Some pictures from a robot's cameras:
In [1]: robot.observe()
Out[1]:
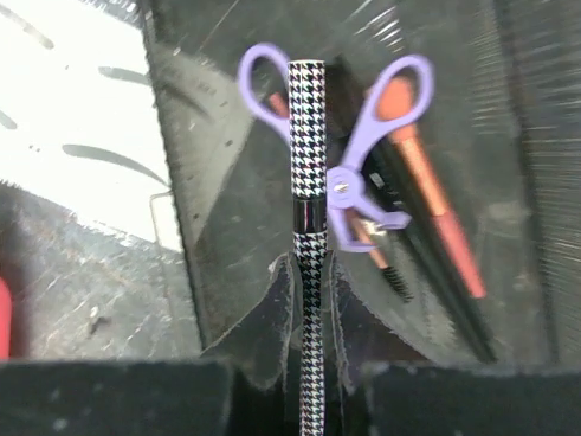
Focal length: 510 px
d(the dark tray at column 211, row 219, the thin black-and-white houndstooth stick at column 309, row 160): 12.1 cm.
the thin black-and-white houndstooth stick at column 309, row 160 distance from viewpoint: 12.2 cm.
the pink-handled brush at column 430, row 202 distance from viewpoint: 24.2 cm.
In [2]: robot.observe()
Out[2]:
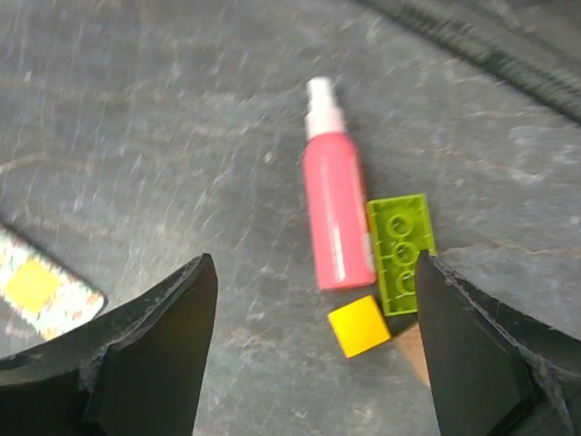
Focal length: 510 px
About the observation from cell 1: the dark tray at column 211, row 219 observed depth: 23.5 cm.
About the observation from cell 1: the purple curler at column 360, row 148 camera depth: 22.3 cm.
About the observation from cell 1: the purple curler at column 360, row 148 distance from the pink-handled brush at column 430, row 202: 4.7 cm.
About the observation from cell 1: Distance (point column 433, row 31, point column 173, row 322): 18.6 cm.
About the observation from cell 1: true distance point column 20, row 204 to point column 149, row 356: 8.6 cm.
